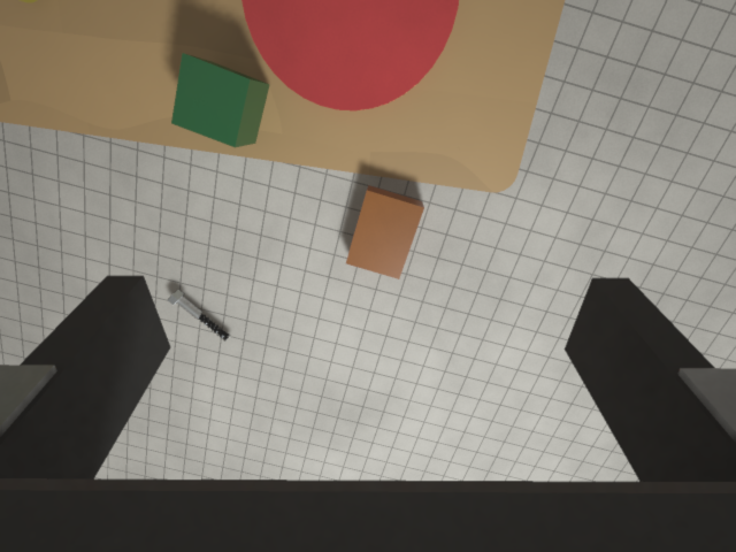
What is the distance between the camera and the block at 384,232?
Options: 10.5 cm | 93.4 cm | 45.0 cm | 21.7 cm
21.7 cm
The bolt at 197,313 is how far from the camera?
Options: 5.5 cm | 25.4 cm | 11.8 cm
25.4 cm
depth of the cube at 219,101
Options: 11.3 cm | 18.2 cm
18.2 cm
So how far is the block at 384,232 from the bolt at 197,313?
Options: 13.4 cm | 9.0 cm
13.4 cm
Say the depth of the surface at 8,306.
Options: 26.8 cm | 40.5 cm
26.8 cm
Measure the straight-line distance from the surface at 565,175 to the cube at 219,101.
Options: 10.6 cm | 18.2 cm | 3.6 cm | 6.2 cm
18.2 cm
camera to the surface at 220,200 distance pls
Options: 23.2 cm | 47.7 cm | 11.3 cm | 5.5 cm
23.2 cm
